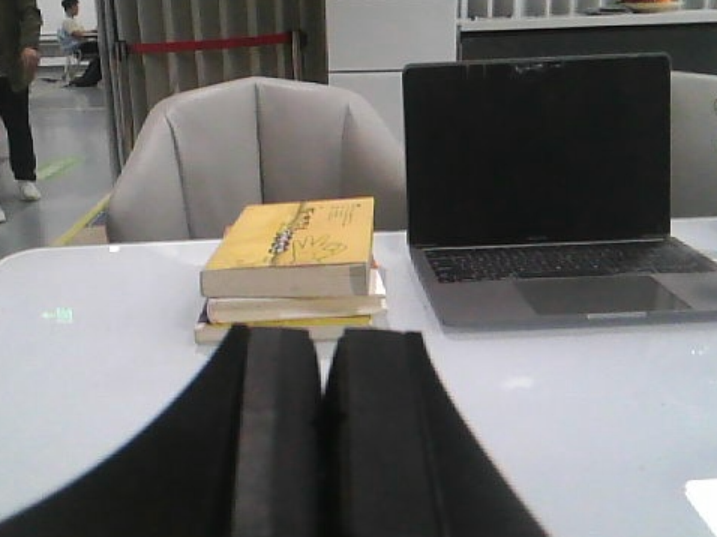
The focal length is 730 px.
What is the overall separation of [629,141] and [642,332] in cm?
28.4

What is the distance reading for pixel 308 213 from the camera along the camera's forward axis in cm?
77.8

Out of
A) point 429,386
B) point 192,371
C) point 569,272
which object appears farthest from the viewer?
point 569,272

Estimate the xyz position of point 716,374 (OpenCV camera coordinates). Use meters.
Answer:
(0.266, 0.078, 0.573)

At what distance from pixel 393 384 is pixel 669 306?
2.084 feet

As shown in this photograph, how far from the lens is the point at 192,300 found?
0.733 metres

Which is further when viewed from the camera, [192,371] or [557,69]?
[557,69]

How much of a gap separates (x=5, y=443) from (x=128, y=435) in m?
0.082

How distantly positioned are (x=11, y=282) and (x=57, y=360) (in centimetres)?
22.0

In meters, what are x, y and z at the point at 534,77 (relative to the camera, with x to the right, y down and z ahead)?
(0.196, -0.214, 0.819)

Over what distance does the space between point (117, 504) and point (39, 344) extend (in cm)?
63.0

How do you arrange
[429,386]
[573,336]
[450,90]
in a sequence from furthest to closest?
[450,90] → [573,336] → [429,386]

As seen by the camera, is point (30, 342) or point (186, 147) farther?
point (186, 147)

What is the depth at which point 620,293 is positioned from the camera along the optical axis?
0.701 m

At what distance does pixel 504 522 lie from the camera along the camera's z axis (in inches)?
3.04

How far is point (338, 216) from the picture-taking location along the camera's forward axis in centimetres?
75.6

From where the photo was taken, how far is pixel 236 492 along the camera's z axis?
0.079 m

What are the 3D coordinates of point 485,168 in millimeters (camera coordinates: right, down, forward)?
(143, -113, 834)

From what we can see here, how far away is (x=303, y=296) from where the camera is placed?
63.4 centimetres

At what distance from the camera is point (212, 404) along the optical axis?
3.69 inches

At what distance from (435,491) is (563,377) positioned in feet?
1.696

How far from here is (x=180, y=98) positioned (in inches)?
46.10
